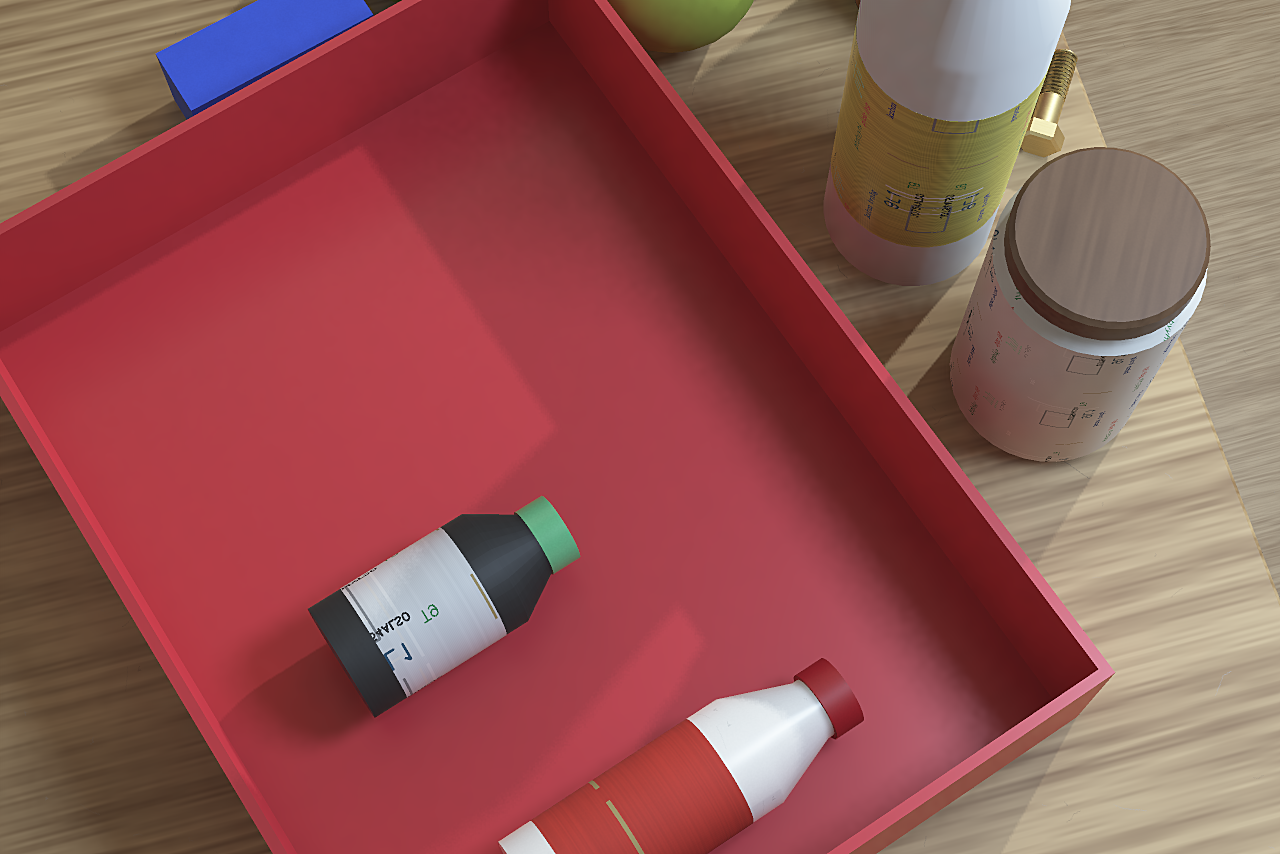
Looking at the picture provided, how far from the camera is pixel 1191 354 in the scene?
1766 millimetres

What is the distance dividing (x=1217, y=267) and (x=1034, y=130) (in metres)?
0.901

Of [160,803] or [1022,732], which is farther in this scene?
[160,803]

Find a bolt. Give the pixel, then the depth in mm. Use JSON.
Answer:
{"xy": [1050, 106], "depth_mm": 957}

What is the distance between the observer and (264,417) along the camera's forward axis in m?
0.916

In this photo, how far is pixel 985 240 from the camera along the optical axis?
94.2cm

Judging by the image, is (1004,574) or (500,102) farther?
(500,102)

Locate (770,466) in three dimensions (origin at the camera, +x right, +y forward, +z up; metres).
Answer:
(0.056, 0.909, -0.017)

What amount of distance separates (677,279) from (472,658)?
0.192 m

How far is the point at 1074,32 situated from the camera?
187.4cm

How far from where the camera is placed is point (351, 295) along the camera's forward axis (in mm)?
937

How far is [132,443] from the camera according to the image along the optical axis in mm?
912

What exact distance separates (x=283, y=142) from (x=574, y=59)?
0.141 meters

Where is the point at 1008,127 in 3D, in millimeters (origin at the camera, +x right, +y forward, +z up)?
(142, 820, 116)

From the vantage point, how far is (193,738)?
2.855 feet

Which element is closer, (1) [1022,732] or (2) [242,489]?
(1) [1022,732]

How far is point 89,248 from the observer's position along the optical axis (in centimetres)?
91.6

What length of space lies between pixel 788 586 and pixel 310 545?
0.202 meters
